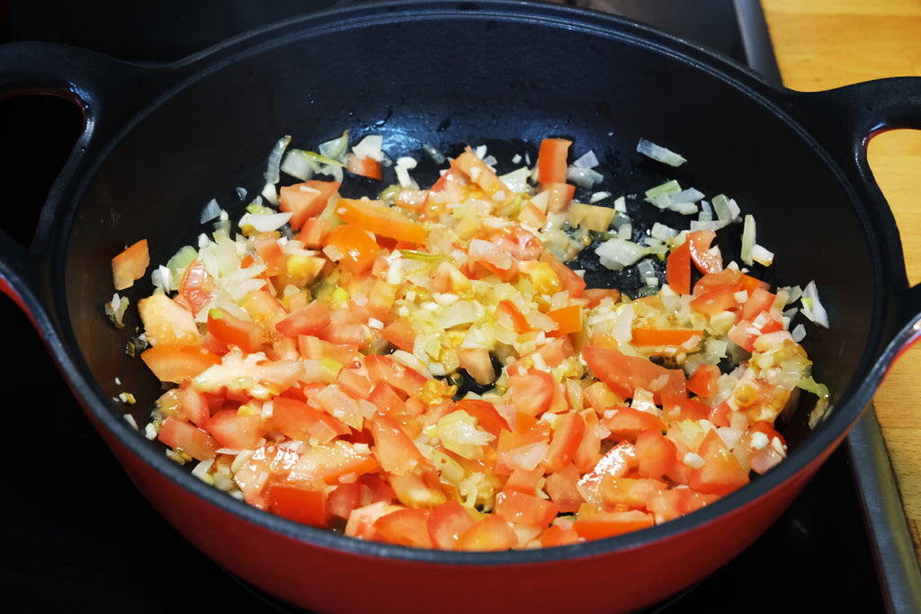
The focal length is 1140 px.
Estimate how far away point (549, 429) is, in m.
0.347
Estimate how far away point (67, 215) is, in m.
0.331
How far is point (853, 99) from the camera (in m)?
0.346
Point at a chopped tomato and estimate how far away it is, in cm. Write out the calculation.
Location: (631, 372)
Edge pixels: (583, 356), (684, 387)
Size in the image = √((684 - 583)² + (387 - 356)²) = 106 px
Physical size ≈ 3.4 cm
Depth = focal length × physical size / size in the image = 1140 × 3.4 / 106 = 36.6 cm
